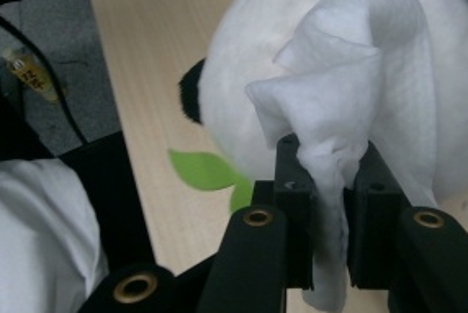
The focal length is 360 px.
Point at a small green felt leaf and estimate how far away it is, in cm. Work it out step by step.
Position in the image: (205, 171)
Opposite edges: (200, 189), (203, 153)
Size in the image = sqrt((203 - 200)^2 + (189 - 153)^2) = 36 px
True size ≈ 2.4 cm
Depth = focal length * true size / size in the image = 360 * 2.4 / 36 = 24.0 cm
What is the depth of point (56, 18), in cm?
136.1
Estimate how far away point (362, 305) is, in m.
0.18
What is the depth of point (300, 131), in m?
0.09
